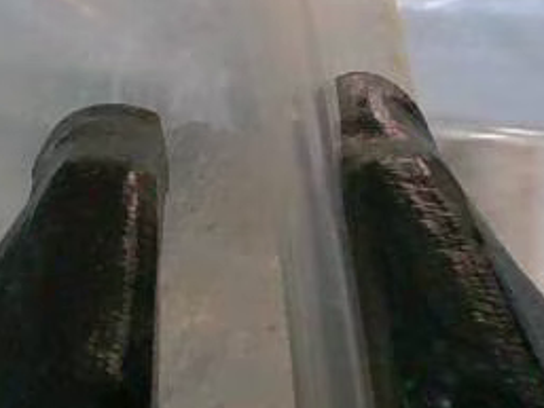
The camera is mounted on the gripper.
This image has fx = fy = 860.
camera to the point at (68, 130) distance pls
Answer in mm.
Close to 92 mm.

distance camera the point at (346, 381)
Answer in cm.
Approximately 7.4 cm.

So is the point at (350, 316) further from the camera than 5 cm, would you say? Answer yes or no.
yes

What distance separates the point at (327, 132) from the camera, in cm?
The camera is 8.6 cm from the point at (327, 132).

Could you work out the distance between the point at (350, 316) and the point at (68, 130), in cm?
Around 3.7 cm.

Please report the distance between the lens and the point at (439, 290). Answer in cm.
The point at (439, 290) sits about 6.6 cm away.

